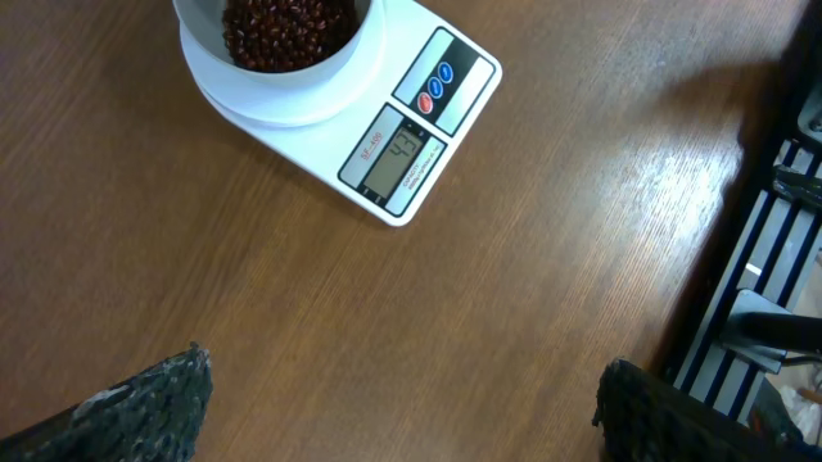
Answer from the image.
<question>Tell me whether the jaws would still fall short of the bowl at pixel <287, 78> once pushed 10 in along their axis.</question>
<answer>No.</answer>
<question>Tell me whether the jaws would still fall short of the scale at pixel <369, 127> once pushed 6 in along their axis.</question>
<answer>Yes.</answer>
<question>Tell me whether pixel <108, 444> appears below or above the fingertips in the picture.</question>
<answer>Below.</answer>
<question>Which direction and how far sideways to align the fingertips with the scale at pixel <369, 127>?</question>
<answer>1.2 in left.</answer>
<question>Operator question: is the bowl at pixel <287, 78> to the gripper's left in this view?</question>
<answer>Yes.</answer>
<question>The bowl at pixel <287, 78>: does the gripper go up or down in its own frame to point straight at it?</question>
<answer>Up.</answer>
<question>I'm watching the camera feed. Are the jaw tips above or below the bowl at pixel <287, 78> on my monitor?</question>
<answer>Below.</answer>
